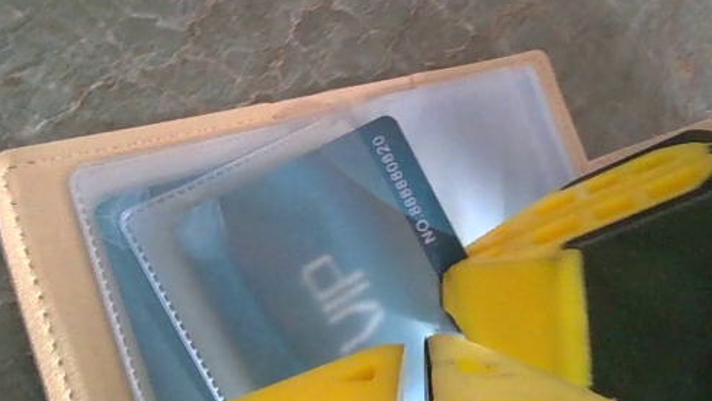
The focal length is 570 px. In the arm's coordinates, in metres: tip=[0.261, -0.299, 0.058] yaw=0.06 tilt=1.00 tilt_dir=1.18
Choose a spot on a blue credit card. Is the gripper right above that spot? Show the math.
Blue credit card: pixel (329, 243)
Where the gripper would land: (306, 378)
Gap right in the picture ≈ 0.001 m
Gap up in the picture ≈ 0.030 m
Picture right, in the arm's axes = (cos(yaw), sin(yaw)) = (cos(0.06), sin(0.06)) = (0.998, 0.060)
Picture up, in the arm's axes = (-sin(yaw), cos(yaw)) = (-0.060, 0.998)
Move = gap right × picture right + gap up × picture up = 0.001 × (0.998, 0.060) + 0.030 × (-0.060, 0.998) = (-0.001, 0.030) m
New position = tip + move = (0.261, -0.299) + (-0.001, 0.030) = (0.260, -0.269) m
Length of the move = √((-0.001)² + 0.030²) = 0.030 m
Lined up (within 0.02 m)? 0.030 ≥ 0.02, so no
